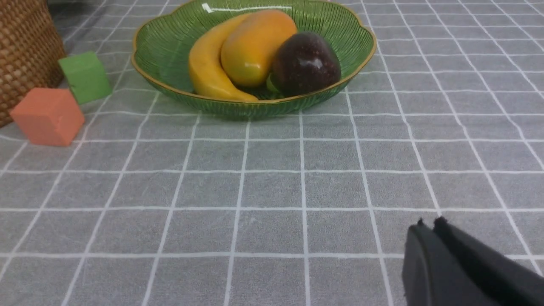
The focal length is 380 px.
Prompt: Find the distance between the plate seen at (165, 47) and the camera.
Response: It's about 44.2 cm away.

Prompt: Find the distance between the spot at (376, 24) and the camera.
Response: It's about 51.6 cm away.

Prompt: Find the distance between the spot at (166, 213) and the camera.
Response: It's about 28.2 cm away.

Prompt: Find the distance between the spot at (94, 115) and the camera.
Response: It's about 37.6 cm away.

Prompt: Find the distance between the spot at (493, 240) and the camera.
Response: It's about 25.5 cm away.

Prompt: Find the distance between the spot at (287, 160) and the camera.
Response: It's about 32.2 cm away.

